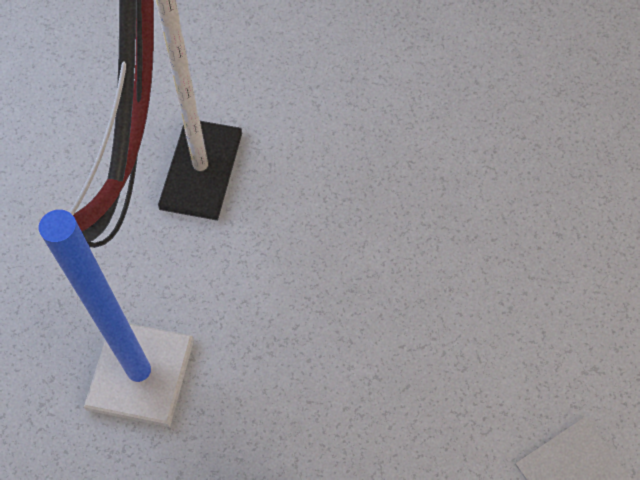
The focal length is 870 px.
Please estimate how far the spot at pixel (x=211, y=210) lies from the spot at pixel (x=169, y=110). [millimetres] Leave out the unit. 139
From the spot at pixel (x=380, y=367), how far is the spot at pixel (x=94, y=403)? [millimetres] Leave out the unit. 258
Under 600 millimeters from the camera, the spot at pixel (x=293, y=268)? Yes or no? no
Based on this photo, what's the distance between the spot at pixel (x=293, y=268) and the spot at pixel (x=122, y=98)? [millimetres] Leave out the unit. 294
